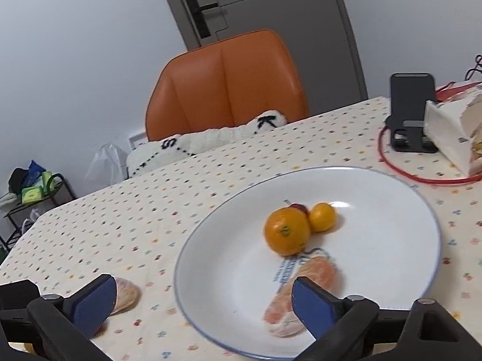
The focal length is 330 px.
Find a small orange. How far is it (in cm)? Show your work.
Pixel: (286, 229)
Edge pixels: (276, 251), (297, 209)
Apparent span = √((297 - 276)² + (251 - 209)²) = 47 px
Real span ≈ 4.0 cm
Depth = focal length × real span / apparent span = 330 × 4.0 / 47 = 28.1 cm
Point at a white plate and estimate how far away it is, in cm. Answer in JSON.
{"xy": [384, 245], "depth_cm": 23.1}
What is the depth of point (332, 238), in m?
0.270
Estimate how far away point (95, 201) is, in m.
0.581
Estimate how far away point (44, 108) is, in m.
1.755
